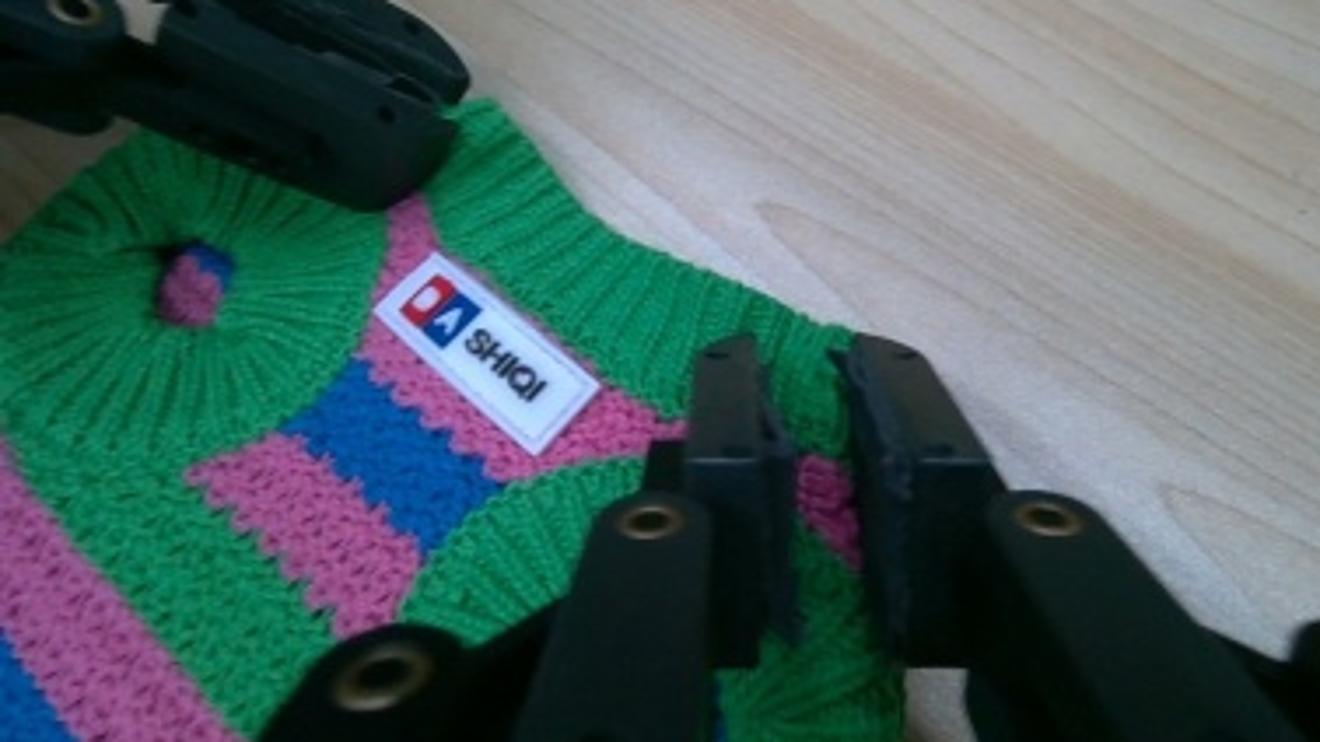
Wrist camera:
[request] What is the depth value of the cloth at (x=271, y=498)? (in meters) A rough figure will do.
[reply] 0.09 m
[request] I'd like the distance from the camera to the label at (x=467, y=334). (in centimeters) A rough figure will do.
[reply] 10 cm
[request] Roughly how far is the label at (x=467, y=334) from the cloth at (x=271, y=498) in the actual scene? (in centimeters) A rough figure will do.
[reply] 3 cm
